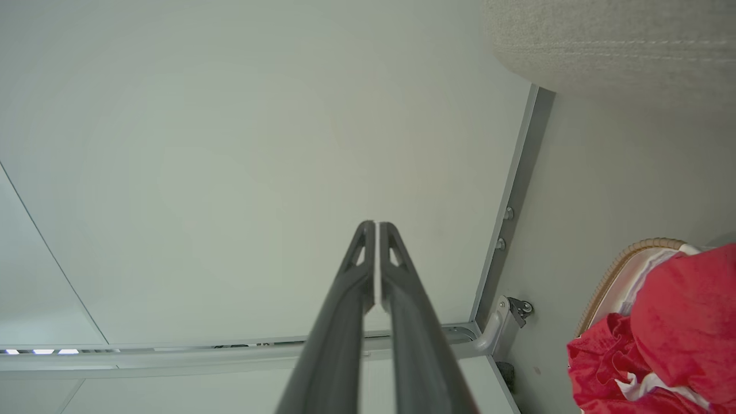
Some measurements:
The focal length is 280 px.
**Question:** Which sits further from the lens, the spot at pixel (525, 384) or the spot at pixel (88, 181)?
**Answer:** The spot at pixel (525, 384).

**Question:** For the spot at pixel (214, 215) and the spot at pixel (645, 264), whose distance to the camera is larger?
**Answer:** The spot at pixel (214, 215).

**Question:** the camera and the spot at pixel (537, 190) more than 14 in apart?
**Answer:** Yes.

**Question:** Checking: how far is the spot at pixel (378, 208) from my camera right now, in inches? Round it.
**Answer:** 28 in.

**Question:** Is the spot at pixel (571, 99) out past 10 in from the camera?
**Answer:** Yes.

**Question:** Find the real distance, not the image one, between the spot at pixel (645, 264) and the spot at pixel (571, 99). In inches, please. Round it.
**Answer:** 16 in.

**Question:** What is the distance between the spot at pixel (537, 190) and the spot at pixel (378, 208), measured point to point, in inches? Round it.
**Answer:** 16 in.

